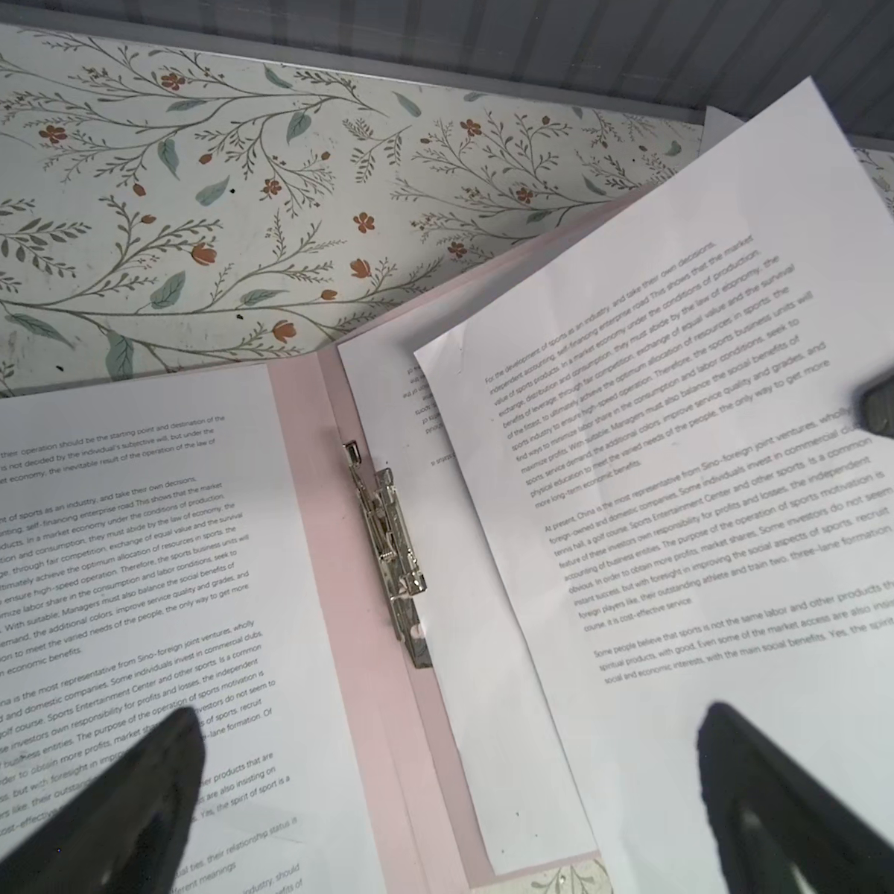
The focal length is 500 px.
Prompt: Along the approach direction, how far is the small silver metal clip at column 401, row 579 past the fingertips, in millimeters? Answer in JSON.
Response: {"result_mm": 175}

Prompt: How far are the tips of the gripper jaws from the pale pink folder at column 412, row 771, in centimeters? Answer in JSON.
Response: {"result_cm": 22.1}

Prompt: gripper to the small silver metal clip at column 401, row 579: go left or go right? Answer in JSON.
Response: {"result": "left"}

